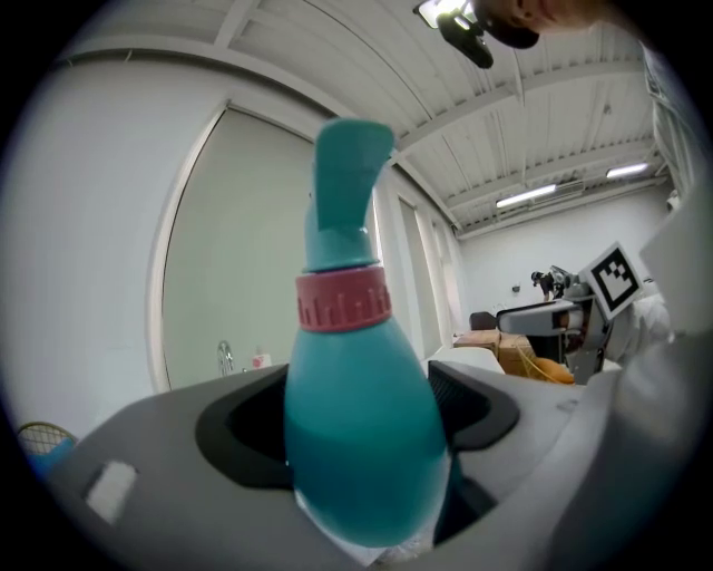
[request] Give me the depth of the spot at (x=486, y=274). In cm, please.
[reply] The camera is 332.9 cm from the spot at (x=486, y=274).
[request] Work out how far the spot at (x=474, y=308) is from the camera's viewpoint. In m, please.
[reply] It's 3.467 m away.
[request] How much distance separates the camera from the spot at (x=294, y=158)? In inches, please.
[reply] 41.8 in, roughly.
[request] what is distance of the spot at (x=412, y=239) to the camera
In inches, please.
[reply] About 81.9 in from the camera.
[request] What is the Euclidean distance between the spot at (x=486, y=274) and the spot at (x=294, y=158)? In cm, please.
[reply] Around 416.7 cm.
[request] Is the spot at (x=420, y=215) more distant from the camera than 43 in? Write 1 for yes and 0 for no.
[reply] 1
